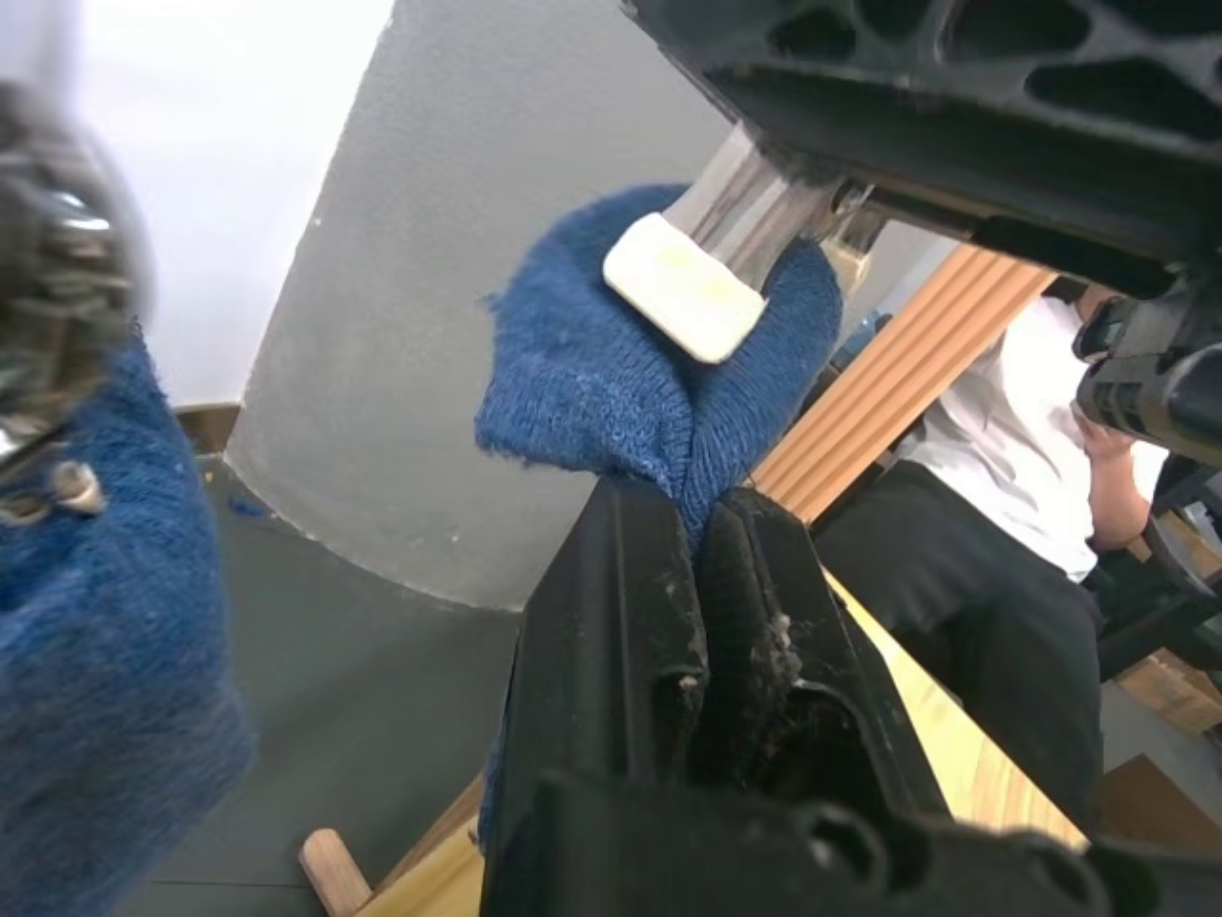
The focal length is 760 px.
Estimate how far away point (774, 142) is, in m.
0.089
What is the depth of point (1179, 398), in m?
0.078
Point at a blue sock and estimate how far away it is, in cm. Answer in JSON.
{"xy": [631, 394], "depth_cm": 9.6}
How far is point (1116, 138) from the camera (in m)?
0.065
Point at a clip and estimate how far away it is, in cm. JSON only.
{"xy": [692, 285], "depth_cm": 9.7}
